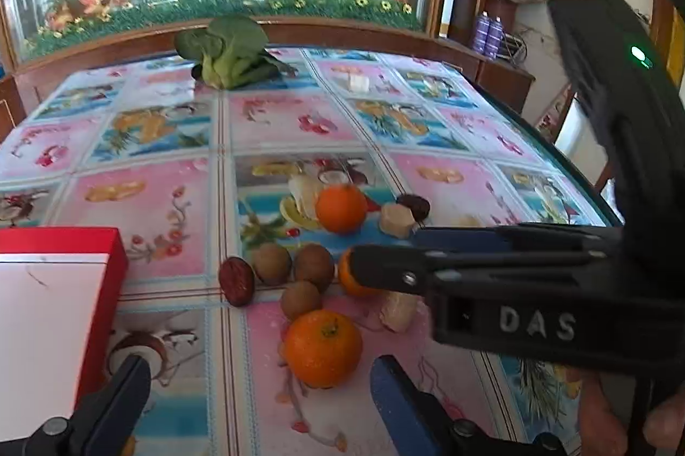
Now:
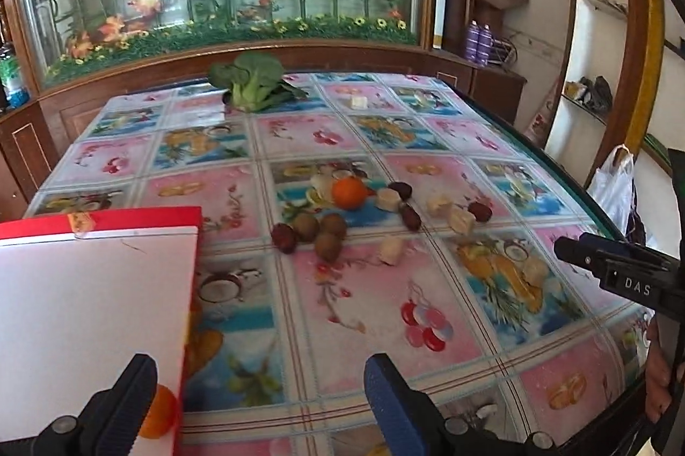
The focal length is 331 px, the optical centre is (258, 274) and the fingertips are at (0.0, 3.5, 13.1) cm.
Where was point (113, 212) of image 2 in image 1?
[18, 229]
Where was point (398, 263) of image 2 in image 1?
[407, 329]
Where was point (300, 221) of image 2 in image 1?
[263, 256]
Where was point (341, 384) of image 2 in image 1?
out of view
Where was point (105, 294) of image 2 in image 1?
out of view
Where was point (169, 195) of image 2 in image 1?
[98, 200]
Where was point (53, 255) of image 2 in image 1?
out of view
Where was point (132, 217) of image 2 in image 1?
[36, 237]
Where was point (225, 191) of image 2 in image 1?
[168, 197]
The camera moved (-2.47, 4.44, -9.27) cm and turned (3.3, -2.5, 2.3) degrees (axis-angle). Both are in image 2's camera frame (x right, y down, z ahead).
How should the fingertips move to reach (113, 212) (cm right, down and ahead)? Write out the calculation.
Same point in image 1: (18, 229)
Lens distortion: too large to triangulate
Estimated depth ≈ 27.5 cm
Right of the camera ≈ -13.2 cm
Down from the camera ≈ -5.6 cm
From the fingertips = (right, down, depth) - fingertips = (-13.2, -5.6, 27.5) - (0.0, 3.5, 13.1) = (-13.2, -9.1, 14.4) cm
Between the fingers? no
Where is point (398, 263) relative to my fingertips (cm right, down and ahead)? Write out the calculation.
Same point in image 1: (407, 329)
Lens distortion: small
Without the rotation = (407, 329) rotated by (-3.3, 2.5, -2.3) degrees = (429, 344)
Shift in y = 344 - 263 = 81 px
Pixels from centre = 344 - 274 = 70 px
Depth = (focal length * move down - pixels from centre * move ahead) / shift = (331 * 4.44 - 70 * (-9.27)) / 81 = (1469.64 - (-648.9)) / 81 = 2118.54 / 81 = 26.2 cm
Right of the camera ≈ 11.8 cm
Down from the camera ≈ -0.9 cm
From the fingertips = (right, down, depth) - fingertips = (11.8, -0.9, 26.2) - (0.0, 3.5, 13.1) = (11.8, -4.4, 13.1) cm
Between the fingers? no
